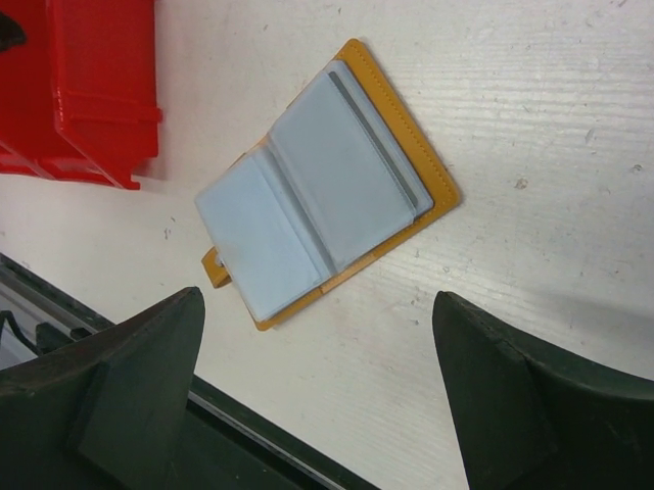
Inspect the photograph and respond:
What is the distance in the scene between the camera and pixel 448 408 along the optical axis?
0.773 feet

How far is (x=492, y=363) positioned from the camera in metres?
0.098

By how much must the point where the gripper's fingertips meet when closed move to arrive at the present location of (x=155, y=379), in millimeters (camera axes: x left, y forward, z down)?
(38, -43, 14)

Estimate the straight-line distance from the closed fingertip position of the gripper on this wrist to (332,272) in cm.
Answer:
10.7

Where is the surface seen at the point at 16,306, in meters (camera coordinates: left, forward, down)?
(0.391, 0.553, 0.078)

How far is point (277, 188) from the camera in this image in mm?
268

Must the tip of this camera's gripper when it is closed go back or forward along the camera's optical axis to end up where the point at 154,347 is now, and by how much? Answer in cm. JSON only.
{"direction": "back", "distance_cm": 4.3}

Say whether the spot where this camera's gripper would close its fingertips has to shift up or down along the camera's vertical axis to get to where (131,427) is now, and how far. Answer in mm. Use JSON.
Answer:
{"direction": "down", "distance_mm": 21}

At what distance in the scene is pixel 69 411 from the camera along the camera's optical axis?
0.071 metres

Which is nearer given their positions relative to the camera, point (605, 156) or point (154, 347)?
point (154, 347)

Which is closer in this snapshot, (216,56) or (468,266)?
(468,266)

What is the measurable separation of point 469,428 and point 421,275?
12.6 cm

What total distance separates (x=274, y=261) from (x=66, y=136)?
0.516 ft

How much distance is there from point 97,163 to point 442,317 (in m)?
0.269

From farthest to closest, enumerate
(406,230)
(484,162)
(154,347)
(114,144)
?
(114,144), (406,230), (484,162), (154,347)

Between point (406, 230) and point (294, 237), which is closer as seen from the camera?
point (406, 230)

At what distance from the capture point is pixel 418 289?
0.776ft

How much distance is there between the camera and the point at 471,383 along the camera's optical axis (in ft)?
0.366

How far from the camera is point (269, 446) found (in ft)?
1.052

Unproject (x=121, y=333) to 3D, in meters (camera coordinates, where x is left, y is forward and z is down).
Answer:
(0.047, 0.101, 0.020)

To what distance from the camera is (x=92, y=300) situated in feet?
1.465

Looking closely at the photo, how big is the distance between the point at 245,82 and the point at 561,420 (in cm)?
27.0

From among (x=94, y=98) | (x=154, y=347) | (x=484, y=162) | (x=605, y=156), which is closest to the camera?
(x=154, y=347)

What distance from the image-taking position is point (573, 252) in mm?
191

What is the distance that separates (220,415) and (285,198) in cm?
19.3

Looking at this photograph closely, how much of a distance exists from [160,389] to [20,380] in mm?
43

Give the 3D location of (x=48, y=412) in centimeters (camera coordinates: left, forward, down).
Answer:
(4.2, 6.5, 2.5)
